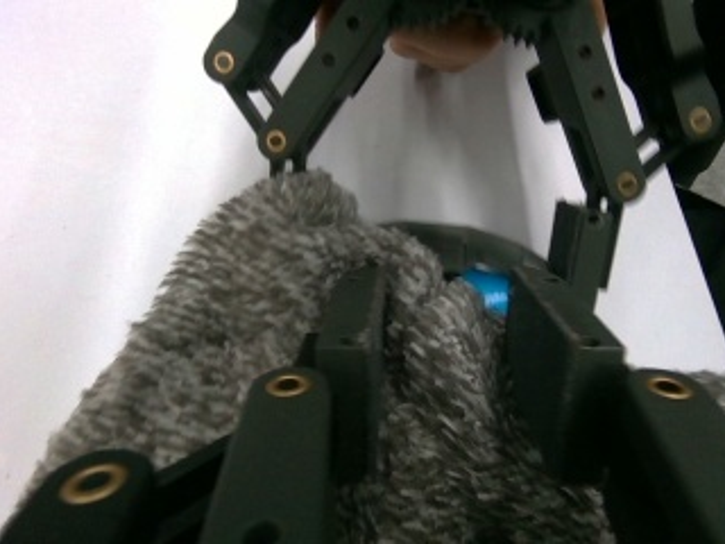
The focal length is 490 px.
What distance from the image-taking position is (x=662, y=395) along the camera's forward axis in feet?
0.207

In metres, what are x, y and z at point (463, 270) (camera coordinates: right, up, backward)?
(0.026, 0.000, -0.126)

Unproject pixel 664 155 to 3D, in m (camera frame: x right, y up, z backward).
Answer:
(0.077, 0.030, -0.119)

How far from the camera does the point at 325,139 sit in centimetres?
19.4

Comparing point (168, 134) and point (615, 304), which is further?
point (168, 134)

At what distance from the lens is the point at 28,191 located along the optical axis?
186mm

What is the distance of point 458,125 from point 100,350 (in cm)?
15.1

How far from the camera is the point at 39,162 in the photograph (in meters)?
0.192

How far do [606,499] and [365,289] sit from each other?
52 mm

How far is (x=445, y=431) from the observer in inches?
3.56

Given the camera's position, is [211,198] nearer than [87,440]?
No

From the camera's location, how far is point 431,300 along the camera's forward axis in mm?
100

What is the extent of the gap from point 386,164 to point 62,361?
126mm

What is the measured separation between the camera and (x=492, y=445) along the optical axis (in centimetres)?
8.8

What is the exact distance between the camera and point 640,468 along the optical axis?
2.35 inches

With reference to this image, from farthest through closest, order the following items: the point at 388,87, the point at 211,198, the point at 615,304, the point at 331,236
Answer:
the point at 388,87
the point at 211,198
the point at 615,304
the point at 331,236

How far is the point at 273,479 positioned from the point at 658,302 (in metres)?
0.156
